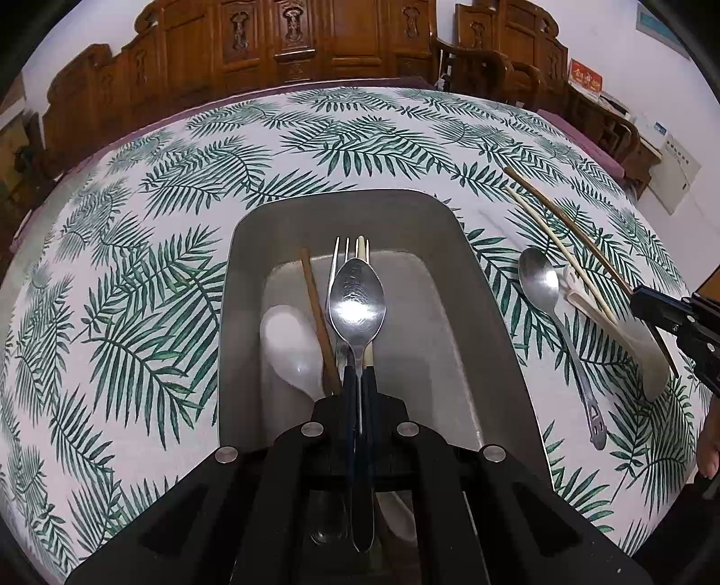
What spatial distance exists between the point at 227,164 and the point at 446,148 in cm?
27.0

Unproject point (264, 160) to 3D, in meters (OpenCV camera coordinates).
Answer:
(-0.108, -0.166, 0.271)

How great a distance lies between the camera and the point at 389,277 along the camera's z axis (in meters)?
0.185

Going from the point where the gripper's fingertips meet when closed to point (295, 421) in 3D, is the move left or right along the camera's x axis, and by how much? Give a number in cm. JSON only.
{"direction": "left", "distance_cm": 3.4}

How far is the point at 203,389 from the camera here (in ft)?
0.473

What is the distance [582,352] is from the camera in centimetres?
16.0

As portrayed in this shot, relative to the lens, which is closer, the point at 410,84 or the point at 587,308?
the point at 587,308

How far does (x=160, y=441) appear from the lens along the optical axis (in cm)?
12.3

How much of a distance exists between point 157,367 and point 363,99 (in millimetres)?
496

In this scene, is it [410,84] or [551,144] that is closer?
[551,144]

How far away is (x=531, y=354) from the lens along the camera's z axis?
0.527 ft

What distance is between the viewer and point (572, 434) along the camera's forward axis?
0.425 feet

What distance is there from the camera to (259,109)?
37.9 cm

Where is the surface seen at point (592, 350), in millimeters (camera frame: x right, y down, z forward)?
(186, 35, 161)

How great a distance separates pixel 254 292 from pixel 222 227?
0.098 m

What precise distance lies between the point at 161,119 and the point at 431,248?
1328mm

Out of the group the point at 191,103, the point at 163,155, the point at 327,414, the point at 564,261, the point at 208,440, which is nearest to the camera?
the point at 327,414

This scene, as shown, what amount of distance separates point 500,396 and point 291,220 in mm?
150

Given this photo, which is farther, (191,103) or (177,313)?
(191,103)

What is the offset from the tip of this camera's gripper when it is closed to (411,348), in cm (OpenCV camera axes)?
(3.1, -1.0, 3.0)

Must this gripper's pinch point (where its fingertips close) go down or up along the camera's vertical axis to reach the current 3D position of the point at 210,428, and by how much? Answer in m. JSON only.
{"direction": "down", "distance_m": 0.036}

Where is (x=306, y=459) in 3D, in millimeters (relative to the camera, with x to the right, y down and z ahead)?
(-15, 44, 70)

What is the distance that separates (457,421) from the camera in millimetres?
139

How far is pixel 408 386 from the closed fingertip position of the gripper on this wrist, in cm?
3.4

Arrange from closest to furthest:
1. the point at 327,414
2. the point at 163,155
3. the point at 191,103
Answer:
the point at 327,414, the point at 163,155, the point at 191,103

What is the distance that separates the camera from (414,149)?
0.950 feet

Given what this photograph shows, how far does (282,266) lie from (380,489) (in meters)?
0.155
